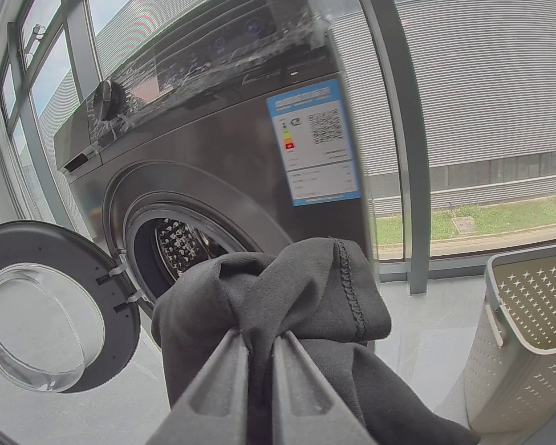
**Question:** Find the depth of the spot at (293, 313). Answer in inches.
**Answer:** 3.5 inches.

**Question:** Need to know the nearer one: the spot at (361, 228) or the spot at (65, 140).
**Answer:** The spot at (361, 228).

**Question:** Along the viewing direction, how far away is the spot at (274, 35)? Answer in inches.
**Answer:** 6.2 inches.

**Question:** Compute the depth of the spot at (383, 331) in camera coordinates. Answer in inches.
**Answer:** 4.1 inches.

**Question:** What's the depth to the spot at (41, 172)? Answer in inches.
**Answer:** 64.3 inches.

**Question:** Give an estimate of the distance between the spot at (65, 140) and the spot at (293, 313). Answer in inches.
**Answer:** 20.9 inches.

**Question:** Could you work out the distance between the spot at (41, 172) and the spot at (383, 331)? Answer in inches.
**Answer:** 117.2 inches.

